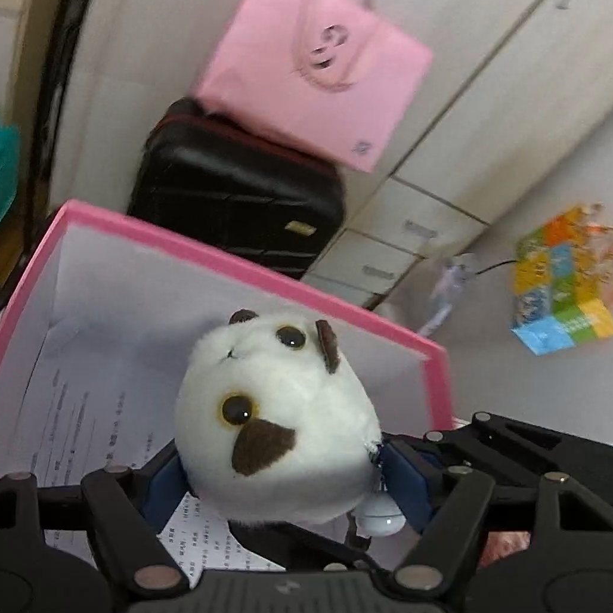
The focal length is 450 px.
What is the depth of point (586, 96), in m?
0.70
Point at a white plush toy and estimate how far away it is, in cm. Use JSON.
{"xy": [278, 435], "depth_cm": 12.4}
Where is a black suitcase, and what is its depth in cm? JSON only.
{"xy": [211, 182], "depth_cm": 65.2}
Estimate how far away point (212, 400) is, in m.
0.13
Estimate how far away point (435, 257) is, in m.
1.14
